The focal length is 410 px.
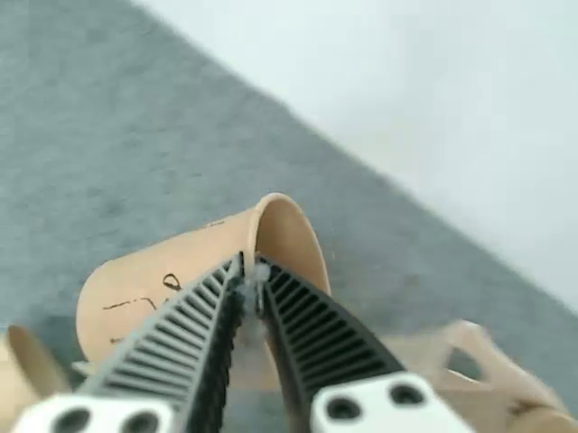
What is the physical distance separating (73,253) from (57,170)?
0.210 feet

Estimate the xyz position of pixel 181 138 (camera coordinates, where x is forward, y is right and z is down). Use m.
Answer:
(0.340, -0.083, -0.063)

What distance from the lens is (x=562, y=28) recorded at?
292mm

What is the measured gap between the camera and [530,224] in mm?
415

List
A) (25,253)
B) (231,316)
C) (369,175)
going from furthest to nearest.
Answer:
1. (369,175)
2. (25,253)
3. (231,316)

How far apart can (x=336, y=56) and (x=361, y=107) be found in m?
0.055

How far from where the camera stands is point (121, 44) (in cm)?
33.7

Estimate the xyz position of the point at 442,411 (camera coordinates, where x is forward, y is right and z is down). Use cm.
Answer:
(7.2, 2.8, 3.5)

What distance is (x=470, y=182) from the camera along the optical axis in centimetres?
41.4

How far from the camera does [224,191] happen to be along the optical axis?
348 mm

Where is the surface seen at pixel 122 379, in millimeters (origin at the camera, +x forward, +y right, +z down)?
(82, -32, 33)

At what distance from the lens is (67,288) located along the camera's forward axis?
290 millimetres

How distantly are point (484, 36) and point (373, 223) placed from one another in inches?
7.20

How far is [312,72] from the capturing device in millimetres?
396

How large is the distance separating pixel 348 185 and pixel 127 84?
21.6 cm

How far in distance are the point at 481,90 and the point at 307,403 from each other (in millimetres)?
345

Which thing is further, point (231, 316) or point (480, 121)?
point (480, 121)

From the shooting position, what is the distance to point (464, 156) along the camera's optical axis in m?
0.397

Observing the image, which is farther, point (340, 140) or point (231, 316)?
point (340, 140)

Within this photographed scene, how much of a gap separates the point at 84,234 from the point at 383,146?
0.291 m

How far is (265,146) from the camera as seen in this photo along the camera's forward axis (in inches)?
14.65

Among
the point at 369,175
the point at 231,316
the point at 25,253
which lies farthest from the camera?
the point at 369,175
